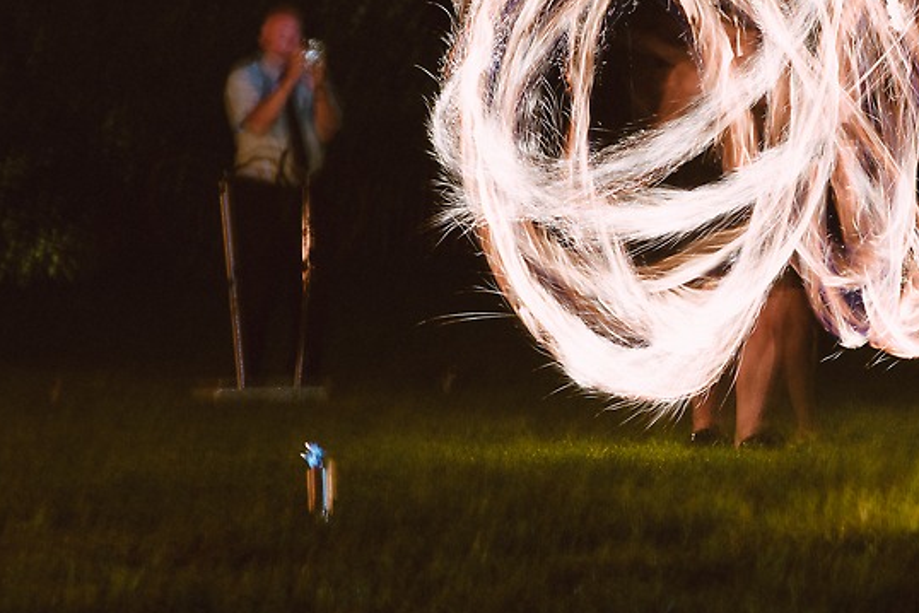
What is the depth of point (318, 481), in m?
8.539
